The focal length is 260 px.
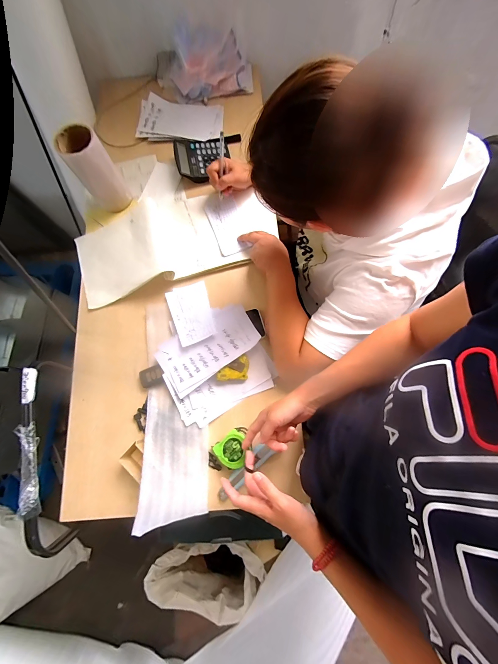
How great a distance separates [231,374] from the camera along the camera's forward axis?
1.818ft

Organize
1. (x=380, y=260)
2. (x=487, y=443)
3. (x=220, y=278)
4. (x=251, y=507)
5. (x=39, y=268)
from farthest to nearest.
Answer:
(x=39, y=268) > (x=220, y=278) > (x=380, y=260) > (x=251, y=507) > (x=487, y=443)

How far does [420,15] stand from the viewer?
2.537 ft

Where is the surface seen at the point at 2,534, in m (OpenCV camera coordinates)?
(-0.893, 0.732, 0.941)

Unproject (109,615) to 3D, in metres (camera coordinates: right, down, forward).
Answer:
(-0.557, 1.132, 1.038)

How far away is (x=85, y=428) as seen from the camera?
22.09 inches

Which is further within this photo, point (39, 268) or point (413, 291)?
point (39, 268)

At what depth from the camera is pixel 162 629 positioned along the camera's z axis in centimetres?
104.9

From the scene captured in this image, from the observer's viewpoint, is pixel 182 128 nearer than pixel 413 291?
No

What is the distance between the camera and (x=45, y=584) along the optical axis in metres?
1.01

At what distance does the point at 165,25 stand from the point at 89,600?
199.5 centimetres

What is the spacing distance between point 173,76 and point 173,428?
0.95m

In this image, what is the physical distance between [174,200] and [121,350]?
411mm

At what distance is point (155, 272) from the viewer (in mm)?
578

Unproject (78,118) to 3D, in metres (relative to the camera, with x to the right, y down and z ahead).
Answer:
(-0.472, -0.588, 0.718)

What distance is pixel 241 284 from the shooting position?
621 mm

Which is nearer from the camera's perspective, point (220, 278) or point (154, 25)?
point (220, 278)

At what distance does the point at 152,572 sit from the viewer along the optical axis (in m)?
0.80

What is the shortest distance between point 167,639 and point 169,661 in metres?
0.06

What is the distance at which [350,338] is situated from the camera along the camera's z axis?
1.535ft

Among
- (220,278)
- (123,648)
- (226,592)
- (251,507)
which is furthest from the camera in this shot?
(123,648)

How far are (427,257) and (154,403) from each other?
57.8 cm

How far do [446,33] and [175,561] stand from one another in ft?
6.08
